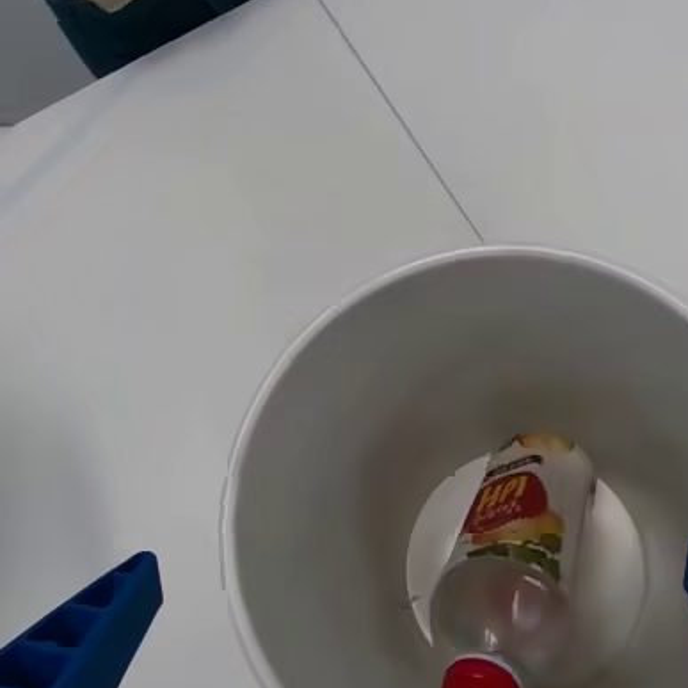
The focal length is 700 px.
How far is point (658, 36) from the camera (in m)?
0.587
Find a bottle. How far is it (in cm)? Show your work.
Position in the image: (502, 605)
Edges: (445, 569), (566, 620)
Size in the image = √((566 - 445)² + (620 - 569)²) = 131 px
True size ≈ 5.8 cm
Depth = focal length · true size / size in the image = 700 · 5.8 / 131 = 31.0 cm
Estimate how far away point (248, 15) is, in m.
0.696
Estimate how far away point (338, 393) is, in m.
0.321
